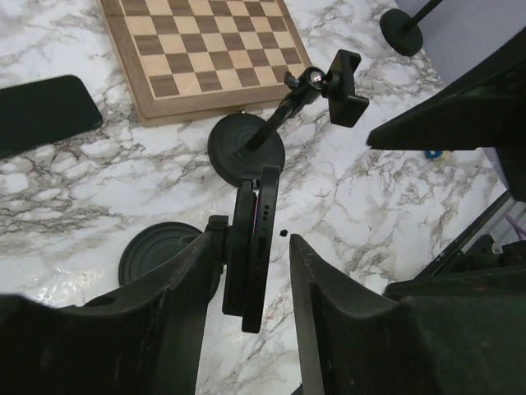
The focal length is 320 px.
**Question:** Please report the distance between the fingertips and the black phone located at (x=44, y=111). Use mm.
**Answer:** 335 mm

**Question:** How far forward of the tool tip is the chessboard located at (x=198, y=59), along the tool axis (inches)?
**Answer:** 13.6 in

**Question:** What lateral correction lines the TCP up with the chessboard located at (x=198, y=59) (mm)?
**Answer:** Left 84 mm

